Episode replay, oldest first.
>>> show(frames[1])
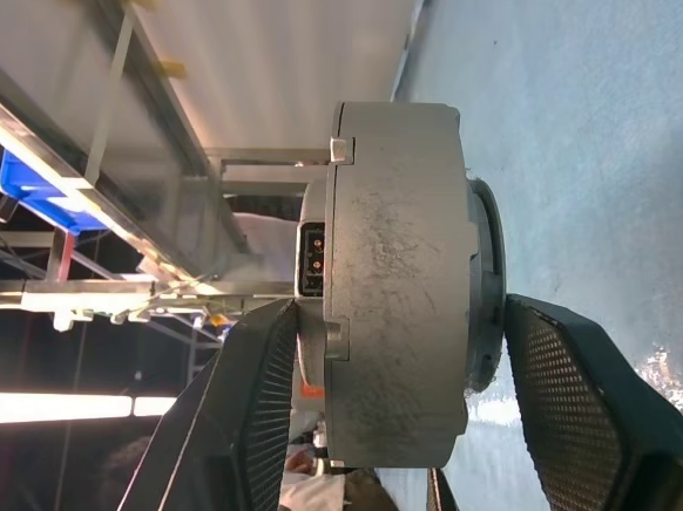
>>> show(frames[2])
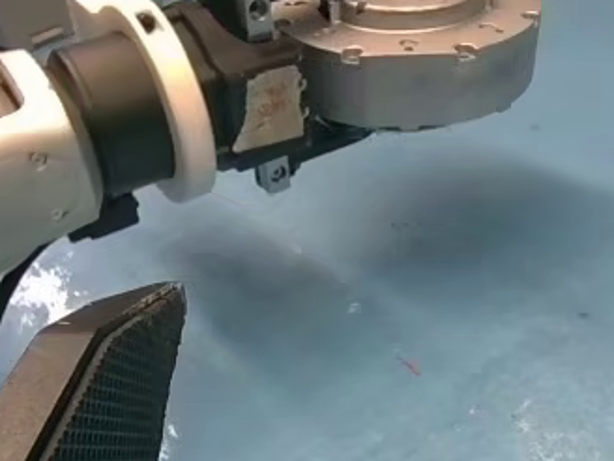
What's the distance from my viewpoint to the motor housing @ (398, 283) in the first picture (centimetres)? About 9.0cm
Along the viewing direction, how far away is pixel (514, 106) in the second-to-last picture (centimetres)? About 30.5cm
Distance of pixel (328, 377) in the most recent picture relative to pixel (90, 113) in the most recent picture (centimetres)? About 11.0cm
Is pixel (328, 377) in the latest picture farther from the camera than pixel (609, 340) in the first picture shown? Yes
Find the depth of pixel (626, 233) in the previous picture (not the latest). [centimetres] About 18.6cm
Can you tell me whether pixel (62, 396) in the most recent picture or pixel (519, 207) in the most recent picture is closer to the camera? Pixel (62, 396) in the most recent picture
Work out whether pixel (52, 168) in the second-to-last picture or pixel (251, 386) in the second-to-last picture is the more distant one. Pixel (52, 168) in the second-to-last picture
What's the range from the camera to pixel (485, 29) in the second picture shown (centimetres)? About 23.1cm
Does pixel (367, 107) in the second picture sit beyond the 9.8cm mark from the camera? Yes
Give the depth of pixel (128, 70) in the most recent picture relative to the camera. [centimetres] About 21.1cm
